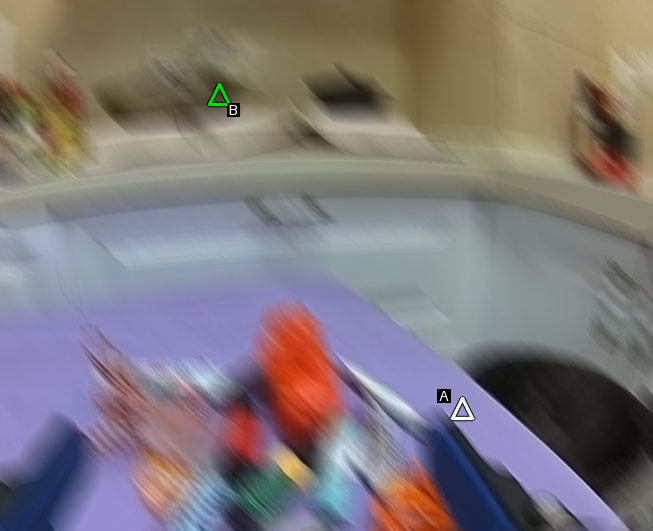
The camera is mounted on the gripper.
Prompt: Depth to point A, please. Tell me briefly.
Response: The depth is 300mm.

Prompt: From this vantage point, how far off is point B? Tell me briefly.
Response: I'd estimate 819mm.

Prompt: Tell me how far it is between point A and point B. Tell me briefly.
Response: 778mm

